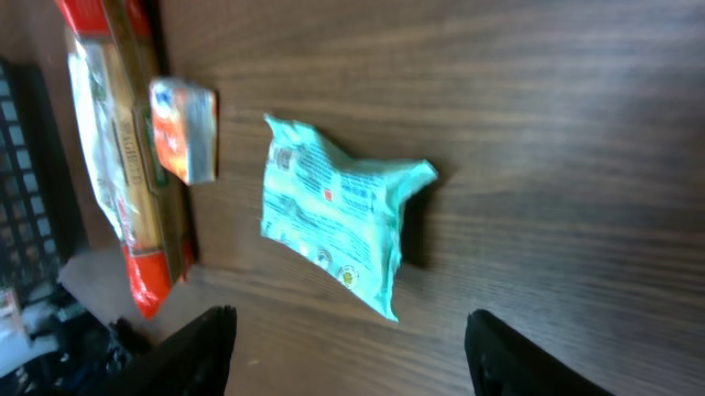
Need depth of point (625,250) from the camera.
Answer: around 13.5 centimetres
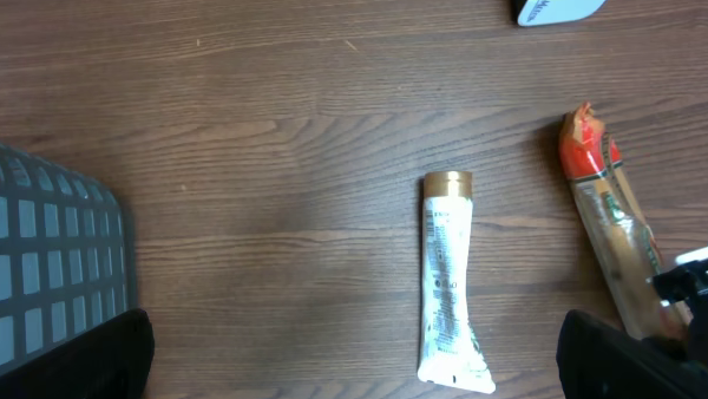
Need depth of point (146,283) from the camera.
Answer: around 41.0 centimetres
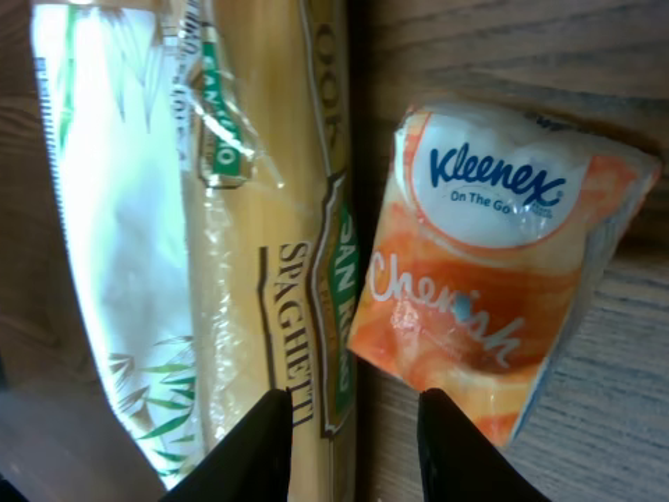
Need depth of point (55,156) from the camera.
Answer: around 15.0 centimetres
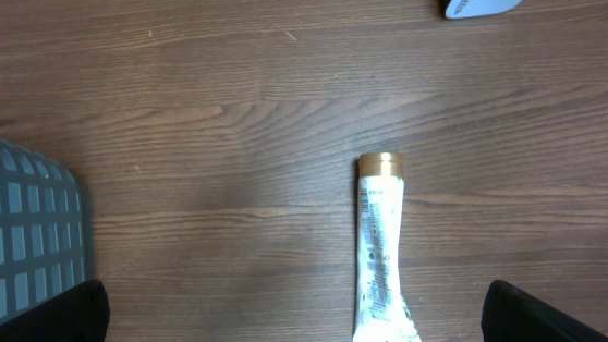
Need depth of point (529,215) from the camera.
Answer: around 41.9 centimetres
